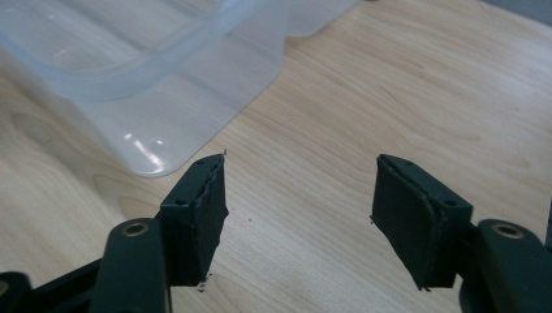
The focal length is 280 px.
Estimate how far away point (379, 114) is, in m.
0.259
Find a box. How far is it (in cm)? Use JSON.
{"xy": [149, 68], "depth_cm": 13.6}
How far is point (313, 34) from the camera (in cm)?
31.5
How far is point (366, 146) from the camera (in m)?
0.238
